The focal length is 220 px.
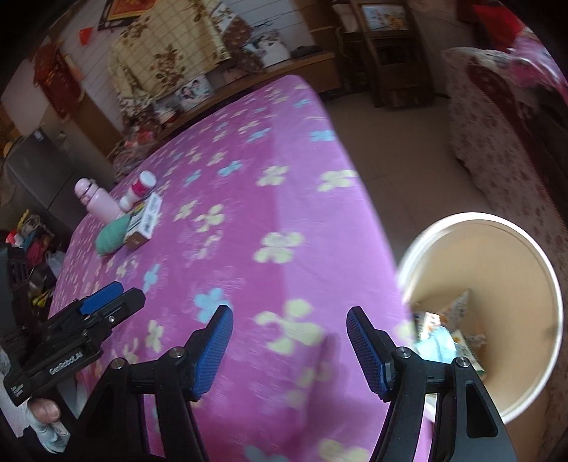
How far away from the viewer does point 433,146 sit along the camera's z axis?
73.9 centimetres

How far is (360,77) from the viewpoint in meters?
1.156

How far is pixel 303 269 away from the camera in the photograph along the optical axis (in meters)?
0.172

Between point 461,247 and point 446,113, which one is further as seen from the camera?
point 446,113

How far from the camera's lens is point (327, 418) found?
107 mm

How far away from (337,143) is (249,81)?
1.226m

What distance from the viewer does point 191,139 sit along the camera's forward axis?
1.719 ft

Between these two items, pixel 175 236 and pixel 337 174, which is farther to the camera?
pixel 175 236

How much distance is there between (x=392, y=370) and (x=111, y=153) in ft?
7.783

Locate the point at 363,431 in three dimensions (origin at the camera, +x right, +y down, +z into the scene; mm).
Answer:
(47, 111, 94)

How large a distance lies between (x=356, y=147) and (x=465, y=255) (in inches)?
32.63

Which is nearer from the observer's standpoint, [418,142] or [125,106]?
[418,142]

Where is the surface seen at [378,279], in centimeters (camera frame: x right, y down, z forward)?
(6.5, 2.0, 14.5)

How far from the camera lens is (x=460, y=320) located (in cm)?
32.5

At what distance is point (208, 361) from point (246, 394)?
0.082 metres

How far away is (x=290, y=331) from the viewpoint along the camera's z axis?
14.9 centimetres

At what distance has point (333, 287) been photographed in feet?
0.508

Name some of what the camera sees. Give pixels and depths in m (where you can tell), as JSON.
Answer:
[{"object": "tan floor", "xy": [401, 156], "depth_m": 0.781}, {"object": "cream bin", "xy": [509, 332]}, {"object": "floral sofa", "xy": [497, 135]}]
